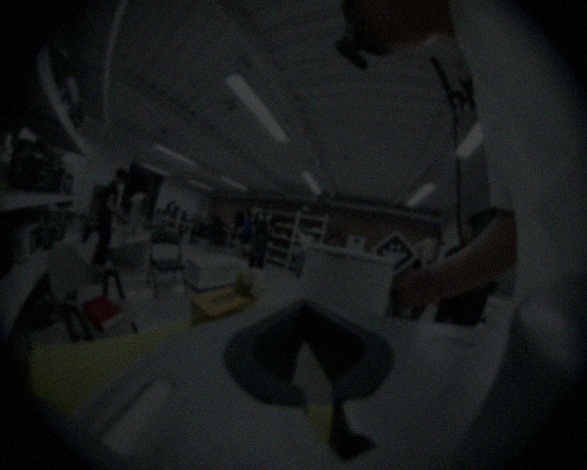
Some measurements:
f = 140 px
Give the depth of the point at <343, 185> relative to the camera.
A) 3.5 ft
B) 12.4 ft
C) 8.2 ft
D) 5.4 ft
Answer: B
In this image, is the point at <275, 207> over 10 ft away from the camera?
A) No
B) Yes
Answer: B
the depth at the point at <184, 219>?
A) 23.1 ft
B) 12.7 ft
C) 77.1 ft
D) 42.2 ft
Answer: B
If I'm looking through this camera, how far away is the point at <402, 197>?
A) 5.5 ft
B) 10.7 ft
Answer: B
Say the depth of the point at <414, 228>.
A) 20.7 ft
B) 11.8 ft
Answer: B
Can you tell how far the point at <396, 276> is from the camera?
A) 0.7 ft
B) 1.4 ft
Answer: A
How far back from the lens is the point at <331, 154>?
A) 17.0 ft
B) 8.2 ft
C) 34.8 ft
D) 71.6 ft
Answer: B
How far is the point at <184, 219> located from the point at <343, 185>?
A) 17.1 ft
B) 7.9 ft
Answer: A
